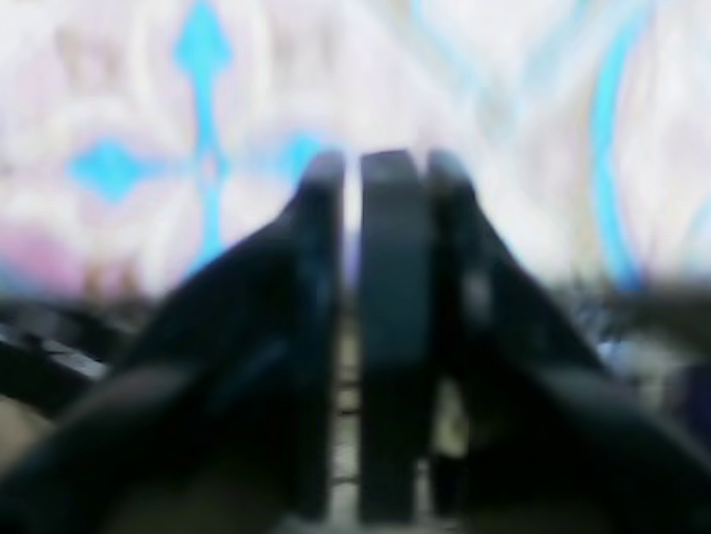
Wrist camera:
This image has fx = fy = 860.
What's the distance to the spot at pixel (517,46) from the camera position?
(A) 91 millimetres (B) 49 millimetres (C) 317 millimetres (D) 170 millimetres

D

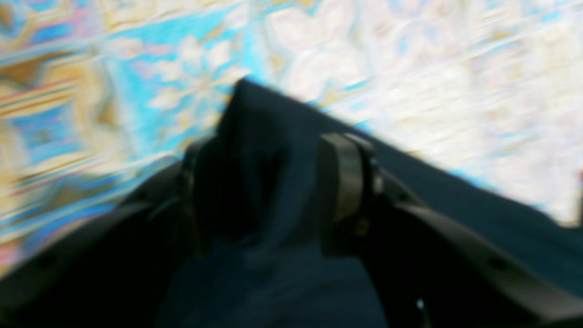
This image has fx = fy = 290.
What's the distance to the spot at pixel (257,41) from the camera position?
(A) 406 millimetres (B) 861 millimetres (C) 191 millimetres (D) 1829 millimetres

C

